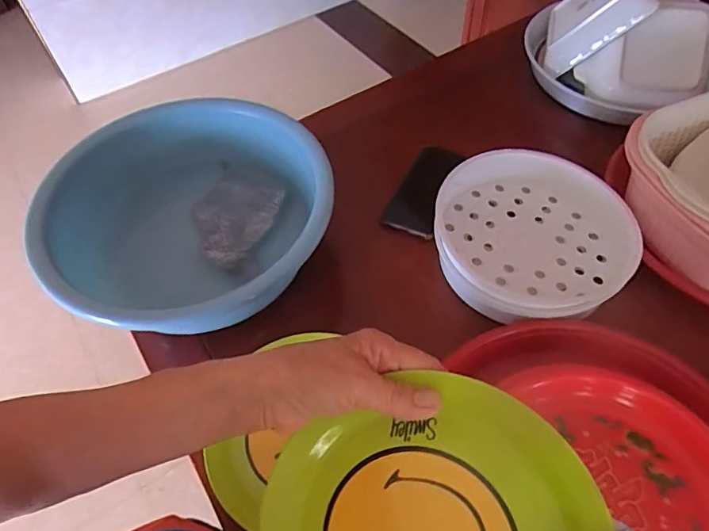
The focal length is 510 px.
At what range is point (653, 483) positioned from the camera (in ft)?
1.485

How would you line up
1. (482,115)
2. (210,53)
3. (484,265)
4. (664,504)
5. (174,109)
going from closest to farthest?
(664,504) < (484,265) < (174,109) < (482,115) < (210,53)

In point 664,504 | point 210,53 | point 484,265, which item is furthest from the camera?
point 210,53

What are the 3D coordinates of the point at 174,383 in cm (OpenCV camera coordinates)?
(-10.4, 6.9, 29.5)

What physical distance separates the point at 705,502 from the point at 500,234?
1.084 feet

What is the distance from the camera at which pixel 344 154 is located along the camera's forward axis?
0.745 meters

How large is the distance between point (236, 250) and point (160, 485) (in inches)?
10.44

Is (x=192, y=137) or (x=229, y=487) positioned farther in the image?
(x=192, y=137)

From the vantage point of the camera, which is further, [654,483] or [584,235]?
[584,235]

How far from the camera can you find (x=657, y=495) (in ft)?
1.467

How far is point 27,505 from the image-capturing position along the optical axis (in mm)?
310

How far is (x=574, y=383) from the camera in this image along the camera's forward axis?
0.481 meters

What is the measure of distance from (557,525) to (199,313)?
0.331 meters

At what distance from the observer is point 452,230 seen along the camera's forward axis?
0.610 meters

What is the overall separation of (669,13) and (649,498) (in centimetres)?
62.9

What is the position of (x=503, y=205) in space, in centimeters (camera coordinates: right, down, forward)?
(19.0, -7.7, 65.1)

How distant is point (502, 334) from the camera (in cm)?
52.6

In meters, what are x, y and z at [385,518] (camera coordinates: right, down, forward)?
(0.019, 0.152, 0.306)

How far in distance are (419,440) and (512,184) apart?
0.446 m

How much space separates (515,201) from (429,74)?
1.112ft

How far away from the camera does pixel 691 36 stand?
0.685 m

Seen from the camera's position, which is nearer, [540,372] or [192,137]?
[540,372]

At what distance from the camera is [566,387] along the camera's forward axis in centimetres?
48.0
